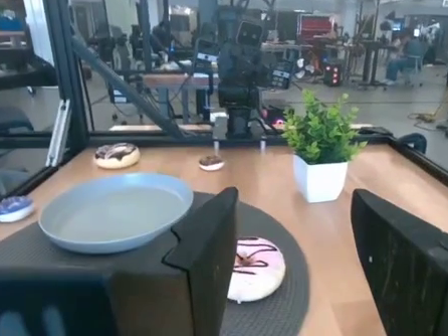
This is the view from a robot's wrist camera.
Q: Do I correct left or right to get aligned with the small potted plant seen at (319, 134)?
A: Right
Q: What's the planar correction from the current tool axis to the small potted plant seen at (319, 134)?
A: Right by 6.7 cm; down by 8.5 cm
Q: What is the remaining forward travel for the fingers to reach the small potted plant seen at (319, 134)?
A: 36.6 cm
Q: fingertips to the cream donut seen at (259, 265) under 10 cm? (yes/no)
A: No
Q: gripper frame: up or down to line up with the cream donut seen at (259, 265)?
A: Down
